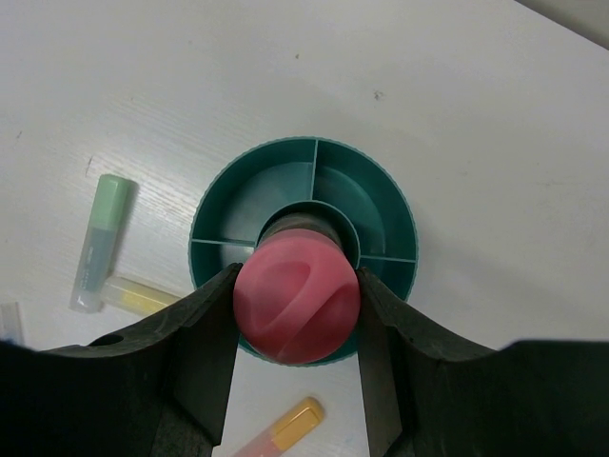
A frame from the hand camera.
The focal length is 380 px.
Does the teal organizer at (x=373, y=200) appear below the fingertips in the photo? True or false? False.
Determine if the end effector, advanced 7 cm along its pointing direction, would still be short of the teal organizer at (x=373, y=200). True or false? True.
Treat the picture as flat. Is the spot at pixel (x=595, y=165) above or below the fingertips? Above.
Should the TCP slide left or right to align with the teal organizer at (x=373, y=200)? Right.
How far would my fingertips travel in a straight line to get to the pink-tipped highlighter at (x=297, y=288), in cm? 2.5 cm.
